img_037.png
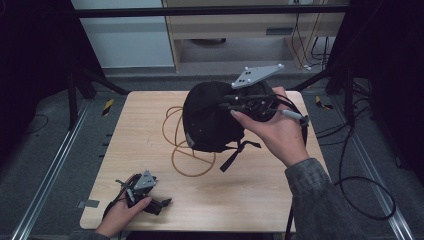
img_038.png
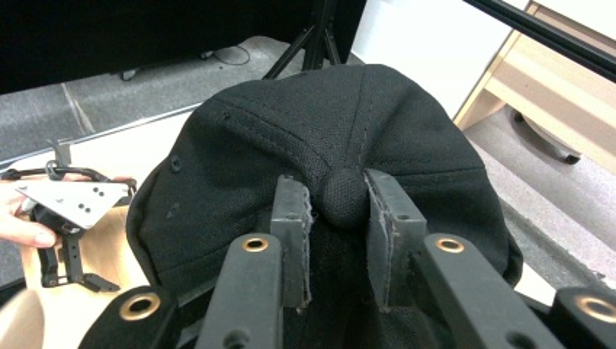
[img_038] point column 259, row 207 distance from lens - 12 cm
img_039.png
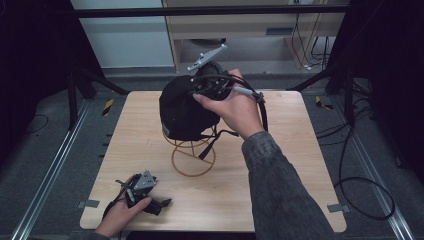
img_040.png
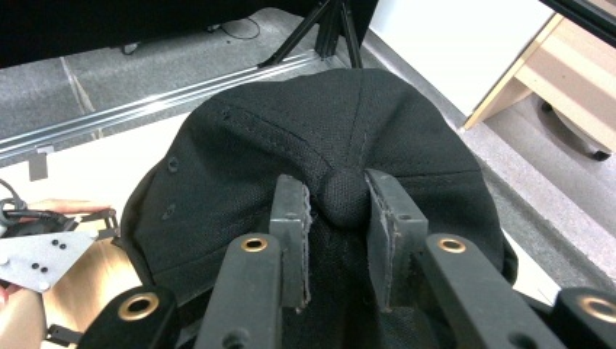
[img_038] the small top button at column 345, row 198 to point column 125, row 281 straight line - 40 cm
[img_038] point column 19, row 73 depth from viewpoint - 117 cm
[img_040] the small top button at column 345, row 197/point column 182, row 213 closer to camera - the small top button at column 345, row 197
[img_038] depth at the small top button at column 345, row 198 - 9 cm
